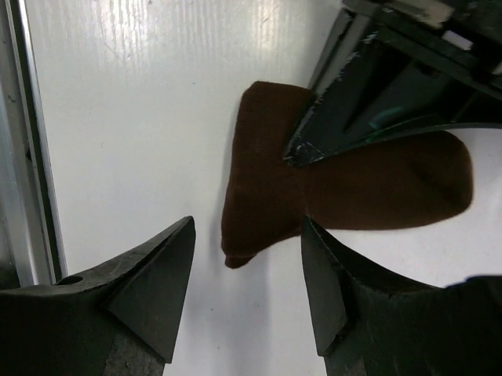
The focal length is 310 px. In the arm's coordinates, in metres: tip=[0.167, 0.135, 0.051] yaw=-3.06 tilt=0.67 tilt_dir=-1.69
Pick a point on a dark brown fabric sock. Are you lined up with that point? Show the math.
Dark brown fabric sock: pixel (410, 182)
Where the gripper would land if it went straight down: (242, 212)
Gap right in the image ≈ 0.110 m
Gap up in the image ≈ 0.010 m
Image right, in the arm's axes = (cos(yaw), sin(yaw)) = (cos(-3.06), sin(-3.06)) = (-0.997, -0.082)
Image up, in the arm's axes = (-sin(yaw), cos(yaw)) = (0.082, -0.997)
Move = gap right * image right + gap up * image up = 0.110 * (-0.997, -0.082) + 0.010 * (0.082, -0.997) = (-0.109, -0.019) m
New position = tip + move = (0.167, 0.135) + (-0.109, -0.019) = (0.058, 0.116) m
Distance to move = sqrt((-0.109)^2 + (-0.019)^2) = 0.111 m
Lined up (within 0.02 m)? 0.111 >= 0.02, so no
